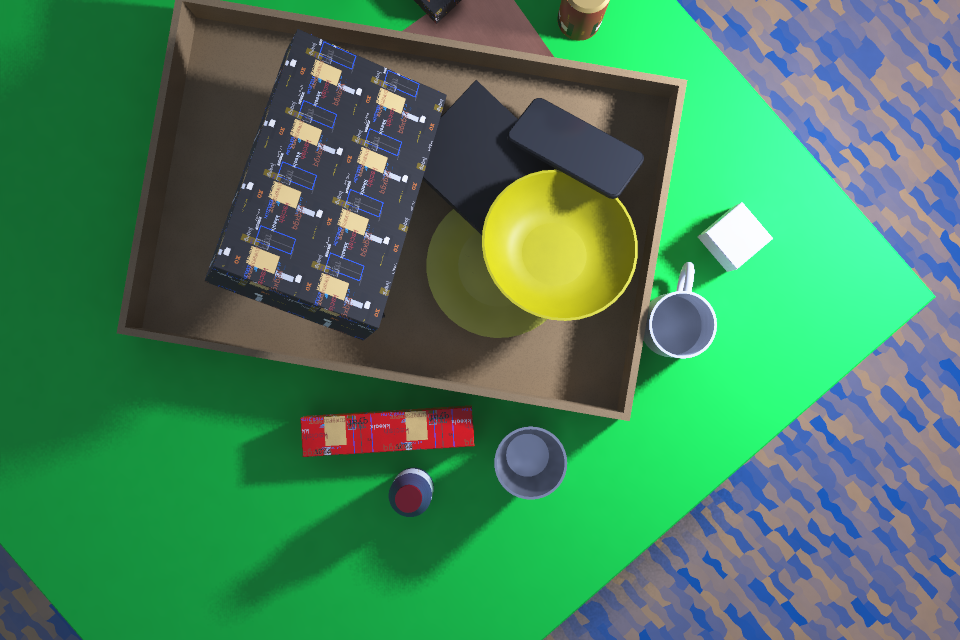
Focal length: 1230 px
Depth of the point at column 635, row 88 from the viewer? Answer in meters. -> 1.47 m
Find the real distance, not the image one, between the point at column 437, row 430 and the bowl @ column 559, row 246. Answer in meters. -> 0.26 m
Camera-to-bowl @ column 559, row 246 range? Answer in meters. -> 1.43 m
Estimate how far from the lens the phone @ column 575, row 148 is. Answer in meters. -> 1.42 m
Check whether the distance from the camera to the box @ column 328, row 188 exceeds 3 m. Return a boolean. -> false
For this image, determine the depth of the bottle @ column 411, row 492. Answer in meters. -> 1.38 m
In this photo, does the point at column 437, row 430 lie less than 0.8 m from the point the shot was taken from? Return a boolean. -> false
